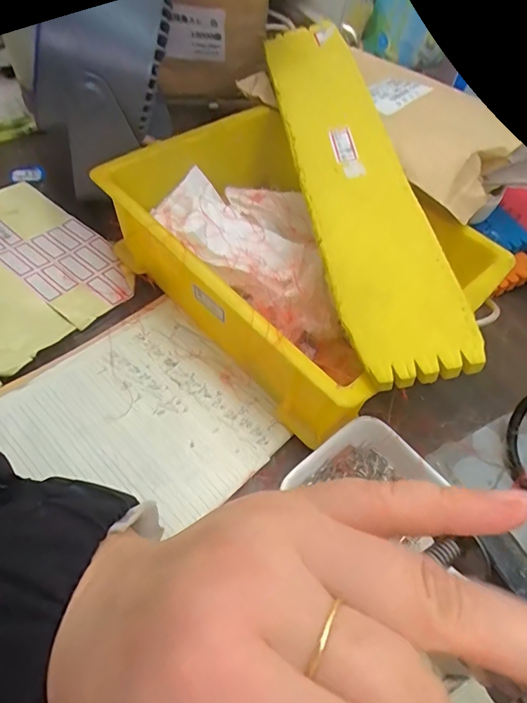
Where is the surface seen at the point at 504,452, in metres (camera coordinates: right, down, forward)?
(0.159, 0.066, 0.303)

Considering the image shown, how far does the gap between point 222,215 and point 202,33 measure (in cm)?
22.4

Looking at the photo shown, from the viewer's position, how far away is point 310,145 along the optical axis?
1.036ft

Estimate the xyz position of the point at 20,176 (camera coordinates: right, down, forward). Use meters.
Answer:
(-0.230, -0.165, 0.434)

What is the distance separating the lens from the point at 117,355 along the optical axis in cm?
31.7

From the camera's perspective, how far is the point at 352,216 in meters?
0.279

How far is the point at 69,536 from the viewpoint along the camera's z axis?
154 millimetres

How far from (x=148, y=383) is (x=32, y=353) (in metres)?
0.083

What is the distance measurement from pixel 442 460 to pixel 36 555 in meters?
0.242

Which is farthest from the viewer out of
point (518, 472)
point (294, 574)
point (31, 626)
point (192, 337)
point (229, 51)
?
point (229, 51)

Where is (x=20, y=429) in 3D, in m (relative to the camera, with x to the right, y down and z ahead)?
(-0.148, 0.047, 0.279)

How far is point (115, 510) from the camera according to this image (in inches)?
6.80

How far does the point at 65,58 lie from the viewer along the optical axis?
0.367 meters

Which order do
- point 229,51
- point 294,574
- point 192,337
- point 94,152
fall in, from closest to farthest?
point 294,574
point 192,337
point 94,152
point 229,51

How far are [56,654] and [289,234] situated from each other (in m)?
0.315

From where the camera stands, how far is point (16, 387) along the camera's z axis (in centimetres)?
29.4

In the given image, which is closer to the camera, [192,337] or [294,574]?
[294,574]

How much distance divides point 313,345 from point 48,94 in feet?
0.949

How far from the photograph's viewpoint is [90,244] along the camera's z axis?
38.9cm

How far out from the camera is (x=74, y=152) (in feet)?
1.205

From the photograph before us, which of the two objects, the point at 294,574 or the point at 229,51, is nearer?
the point at 294,574

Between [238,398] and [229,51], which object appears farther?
[229,51]

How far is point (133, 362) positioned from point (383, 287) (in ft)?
0.564
